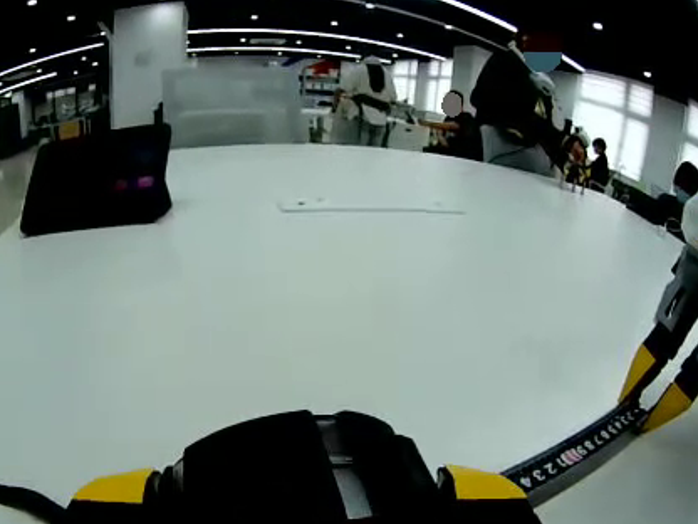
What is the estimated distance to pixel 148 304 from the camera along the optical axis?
247mm

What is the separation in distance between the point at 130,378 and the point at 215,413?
6.3cm

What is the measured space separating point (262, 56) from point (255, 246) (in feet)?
21.505

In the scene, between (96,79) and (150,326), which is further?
(96,79)

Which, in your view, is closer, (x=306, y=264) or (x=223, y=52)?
(x=306, y=264)

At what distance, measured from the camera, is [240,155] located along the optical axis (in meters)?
0.833

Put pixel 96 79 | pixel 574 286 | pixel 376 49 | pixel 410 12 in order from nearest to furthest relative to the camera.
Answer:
pixel 574 286
pixel 96 79
pixel 410 12
pixel 376 49

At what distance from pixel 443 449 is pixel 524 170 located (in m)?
1.448

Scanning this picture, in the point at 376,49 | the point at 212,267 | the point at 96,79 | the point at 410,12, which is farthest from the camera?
the point at 376,49

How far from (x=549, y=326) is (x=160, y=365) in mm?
323

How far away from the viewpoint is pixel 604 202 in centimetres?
121.9

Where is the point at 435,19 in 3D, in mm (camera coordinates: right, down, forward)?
(1488, -3956, 4664)

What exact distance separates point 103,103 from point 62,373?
538.6 centimetres

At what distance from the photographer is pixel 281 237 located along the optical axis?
38.8 cm

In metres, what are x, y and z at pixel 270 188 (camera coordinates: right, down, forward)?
(-0.125, -0.122, 0.566)

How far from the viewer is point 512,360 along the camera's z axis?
244mm

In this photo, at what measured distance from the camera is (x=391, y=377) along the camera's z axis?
214 mm

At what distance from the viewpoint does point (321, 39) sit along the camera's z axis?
5.599 meters

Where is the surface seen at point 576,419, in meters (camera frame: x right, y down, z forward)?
(0.162, 0.100, 0.192)

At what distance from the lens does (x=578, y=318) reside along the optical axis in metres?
0.315

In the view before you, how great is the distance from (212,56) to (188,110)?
566.6 centimetres

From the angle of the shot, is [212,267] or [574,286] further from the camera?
[574,286]

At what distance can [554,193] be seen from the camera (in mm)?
1000
